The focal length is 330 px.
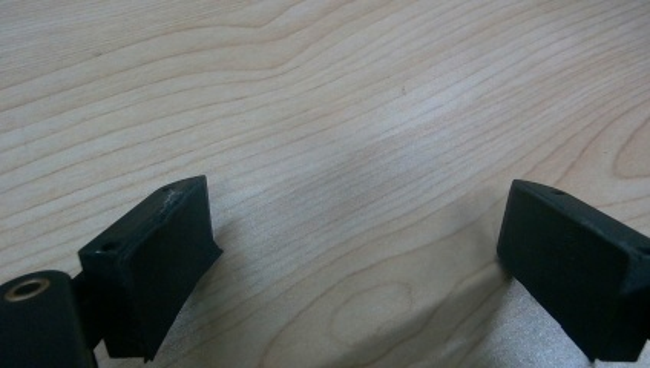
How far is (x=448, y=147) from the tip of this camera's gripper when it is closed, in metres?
0.039

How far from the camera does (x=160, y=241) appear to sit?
68 mm

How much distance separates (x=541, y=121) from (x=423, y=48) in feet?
0.174

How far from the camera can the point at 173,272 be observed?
0.073 metres

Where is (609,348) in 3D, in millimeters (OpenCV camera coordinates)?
(52, 30, 61)

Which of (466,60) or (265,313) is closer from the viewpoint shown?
(265,313)

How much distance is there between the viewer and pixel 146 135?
0.116 metres

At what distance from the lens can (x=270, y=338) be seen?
0.290 feet

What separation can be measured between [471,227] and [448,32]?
8.6cm

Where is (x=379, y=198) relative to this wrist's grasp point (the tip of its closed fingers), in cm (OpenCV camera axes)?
(0.8, -0.3, -0.7)

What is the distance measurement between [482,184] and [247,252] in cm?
7.8

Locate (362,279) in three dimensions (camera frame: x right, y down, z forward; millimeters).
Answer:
(11, 27, 95)

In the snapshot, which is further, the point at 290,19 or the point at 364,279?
the point at 290,19

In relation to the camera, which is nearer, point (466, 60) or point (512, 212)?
point (512, 212)

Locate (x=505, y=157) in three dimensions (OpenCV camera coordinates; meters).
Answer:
(0.062, -0.009, 0.114)

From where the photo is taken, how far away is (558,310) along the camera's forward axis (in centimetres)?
7.0

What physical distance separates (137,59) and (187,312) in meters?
0.102

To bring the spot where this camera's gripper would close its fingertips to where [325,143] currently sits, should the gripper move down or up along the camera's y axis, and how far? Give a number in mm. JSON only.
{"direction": "up", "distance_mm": 22}

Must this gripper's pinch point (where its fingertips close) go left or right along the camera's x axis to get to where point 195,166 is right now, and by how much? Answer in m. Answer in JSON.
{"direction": "left", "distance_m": 0.053}

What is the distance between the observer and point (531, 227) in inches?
3.01

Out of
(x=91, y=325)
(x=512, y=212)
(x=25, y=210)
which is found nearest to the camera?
(x=91, y=325)

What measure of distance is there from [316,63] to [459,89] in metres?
0.056

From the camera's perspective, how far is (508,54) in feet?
0.442

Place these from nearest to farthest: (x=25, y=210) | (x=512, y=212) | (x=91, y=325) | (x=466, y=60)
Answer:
(x=91, y=325), (x=512, y=212), (x=25, y=210), (x=466, y=60)

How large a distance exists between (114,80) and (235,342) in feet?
0.354

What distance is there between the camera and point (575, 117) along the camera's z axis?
121 mm

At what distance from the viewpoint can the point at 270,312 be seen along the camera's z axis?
0.091 m
